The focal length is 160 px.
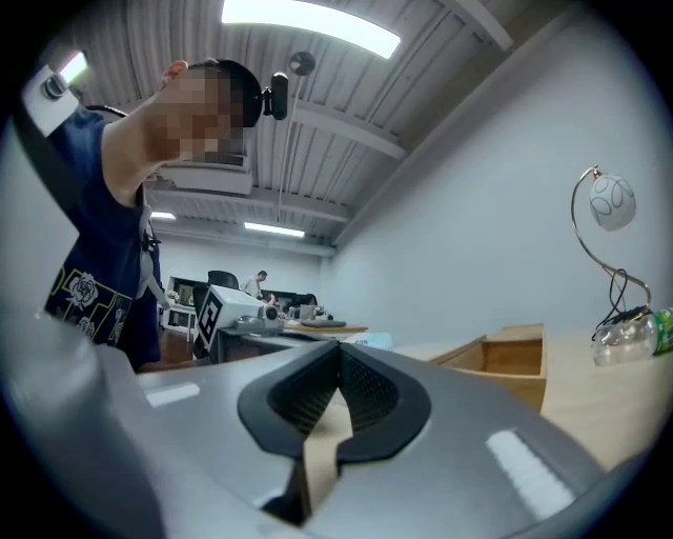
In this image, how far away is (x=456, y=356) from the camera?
7.28 inches

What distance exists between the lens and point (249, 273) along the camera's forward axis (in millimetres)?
3866

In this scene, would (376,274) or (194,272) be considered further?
(194,272)

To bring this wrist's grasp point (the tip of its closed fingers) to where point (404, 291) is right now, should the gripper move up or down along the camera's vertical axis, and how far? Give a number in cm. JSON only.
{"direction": "down", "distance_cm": 22.9}

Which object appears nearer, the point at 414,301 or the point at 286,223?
the point at 414,301

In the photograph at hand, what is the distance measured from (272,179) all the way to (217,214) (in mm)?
2018

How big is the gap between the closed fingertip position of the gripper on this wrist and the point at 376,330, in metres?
2.20

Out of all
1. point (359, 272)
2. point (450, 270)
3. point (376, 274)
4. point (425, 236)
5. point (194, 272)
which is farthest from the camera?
point (194, 272)

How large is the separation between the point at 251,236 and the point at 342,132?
3339mm

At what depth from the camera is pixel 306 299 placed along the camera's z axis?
7.589 ft

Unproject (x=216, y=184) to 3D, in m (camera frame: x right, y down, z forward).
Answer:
(-2.041, -1.349, 2.078)

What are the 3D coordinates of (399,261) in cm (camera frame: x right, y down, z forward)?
(71.6, -5.4, 183.1)

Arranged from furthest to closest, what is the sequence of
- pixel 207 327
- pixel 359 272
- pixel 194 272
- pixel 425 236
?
pixel 194 272 > pixel 359 272 > pixel 425 236 > pixel 207 327

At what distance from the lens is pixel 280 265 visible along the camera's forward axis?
415.5cm

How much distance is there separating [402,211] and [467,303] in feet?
4.17

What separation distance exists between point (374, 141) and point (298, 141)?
101.2 centimetres

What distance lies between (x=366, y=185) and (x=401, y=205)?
921mm

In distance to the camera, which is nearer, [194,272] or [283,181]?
[283,181]

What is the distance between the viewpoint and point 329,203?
3.02m

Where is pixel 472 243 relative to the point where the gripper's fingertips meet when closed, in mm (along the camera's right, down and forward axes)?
(1047, -227, 914)

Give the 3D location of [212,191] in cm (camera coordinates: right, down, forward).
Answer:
(-236.2, -140.4, 235.0)

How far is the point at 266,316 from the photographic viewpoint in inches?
7.86

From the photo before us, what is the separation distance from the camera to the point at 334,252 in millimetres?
3992

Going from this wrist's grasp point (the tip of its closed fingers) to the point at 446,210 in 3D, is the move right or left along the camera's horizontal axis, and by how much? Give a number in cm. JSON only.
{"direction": "right", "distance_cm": 98.2}

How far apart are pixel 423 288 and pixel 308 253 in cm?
313.3

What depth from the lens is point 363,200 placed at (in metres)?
2.54

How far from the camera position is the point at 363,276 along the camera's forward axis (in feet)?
8.30
